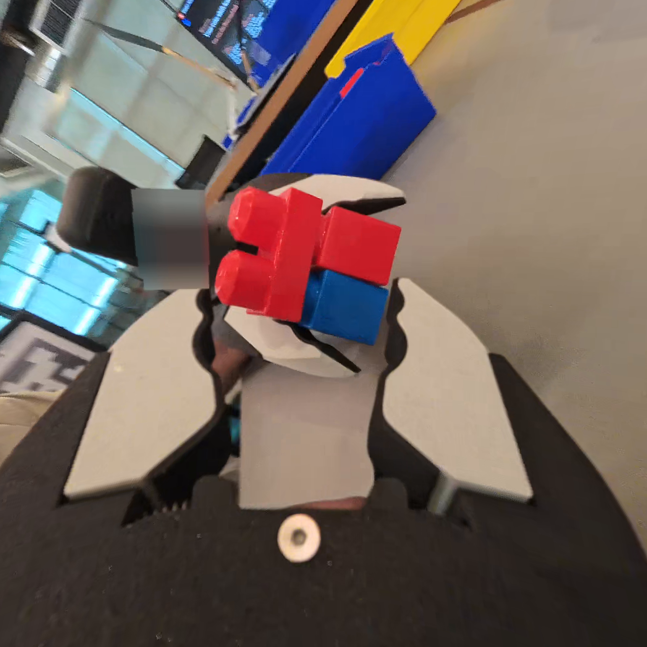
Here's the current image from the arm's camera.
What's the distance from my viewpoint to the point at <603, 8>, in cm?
27.5 cm.

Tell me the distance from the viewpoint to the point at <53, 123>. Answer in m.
4.029 m.

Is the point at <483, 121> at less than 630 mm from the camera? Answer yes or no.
Yes.

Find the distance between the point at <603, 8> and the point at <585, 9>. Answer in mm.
24 mm.

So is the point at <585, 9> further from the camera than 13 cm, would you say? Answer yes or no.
Yes.

